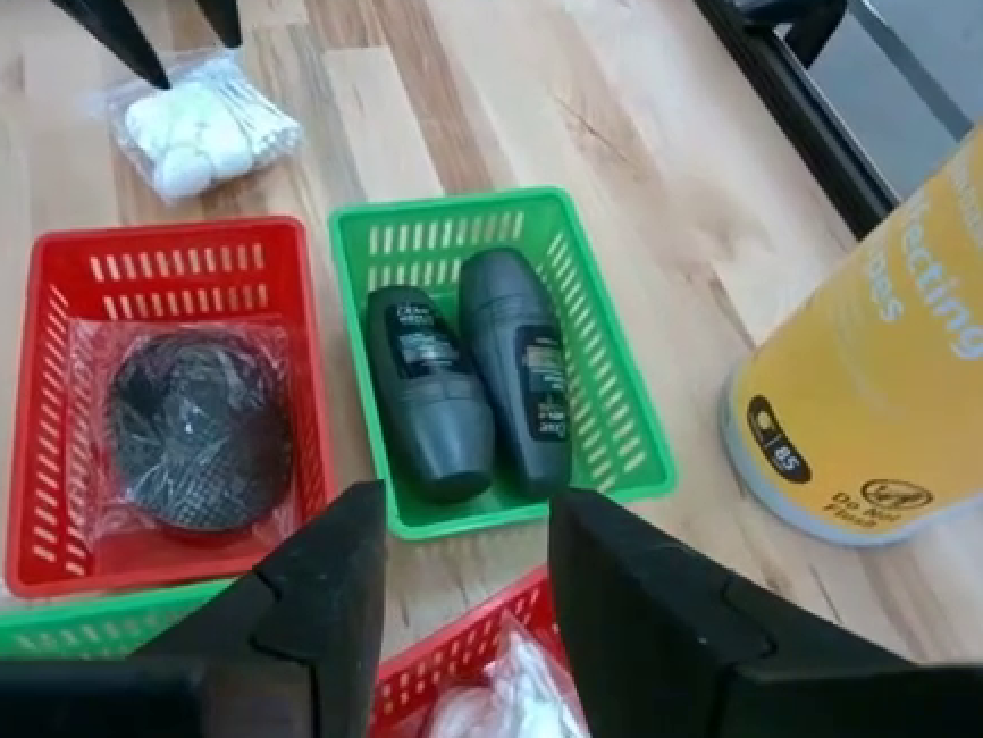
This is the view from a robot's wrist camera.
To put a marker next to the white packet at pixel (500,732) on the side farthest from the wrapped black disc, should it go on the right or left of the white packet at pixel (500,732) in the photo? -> right
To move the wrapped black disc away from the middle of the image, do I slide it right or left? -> left
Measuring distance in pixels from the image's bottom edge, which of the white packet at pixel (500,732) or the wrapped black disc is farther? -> the wrapped black disc
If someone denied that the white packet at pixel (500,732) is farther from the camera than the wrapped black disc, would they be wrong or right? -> right
